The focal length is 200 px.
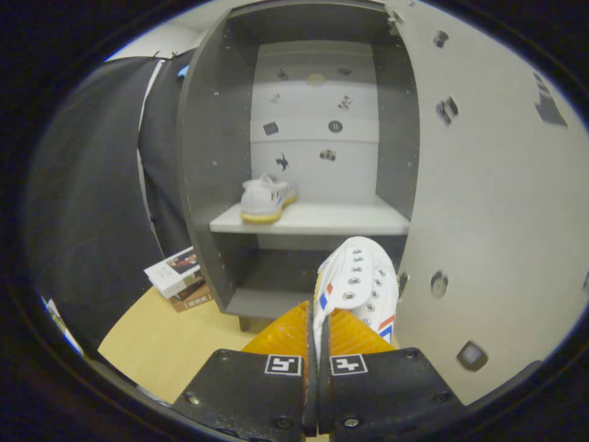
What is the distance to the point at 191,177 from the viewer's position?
0.911ft

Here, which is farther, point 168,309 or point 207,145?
point 168,309

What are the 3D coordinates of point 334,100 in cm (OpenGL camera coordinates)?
(9.4, 36.3, -41.9)

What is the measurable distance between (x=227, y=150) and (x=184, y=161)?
140mm

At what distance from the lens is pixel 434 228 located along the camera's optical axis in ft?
0.703

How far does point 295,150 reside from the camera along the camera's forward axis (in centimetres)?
48.2

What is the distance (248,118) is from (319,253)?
0.473 metres

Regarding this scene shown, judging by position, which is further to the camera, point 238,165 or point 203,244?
point 238,165

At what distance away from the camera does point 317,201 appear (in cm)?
42.7

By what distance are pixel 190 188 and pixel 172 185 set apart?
651mm

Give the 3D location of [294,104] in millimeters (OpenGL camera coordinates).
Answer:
(-8, 354, -435)

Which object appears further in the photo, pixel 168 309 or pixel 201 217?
pixel 168 309

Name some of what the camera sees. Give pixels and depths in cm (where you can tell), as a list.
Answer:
- grey shoe cabinet (209,153): 31.6 cm
- wooden floor (172,344): 33.3 cm
- white sneaker (358,282)

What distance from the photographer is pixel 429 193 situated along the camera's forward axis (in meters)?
0.224

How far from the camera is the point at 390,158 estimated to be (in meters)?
0.377

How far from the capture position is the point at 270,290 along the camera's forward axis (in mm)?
412

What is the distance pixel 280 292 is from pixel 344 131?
18.60 inches

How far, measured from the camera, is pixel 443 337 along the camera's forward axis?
0.147 m
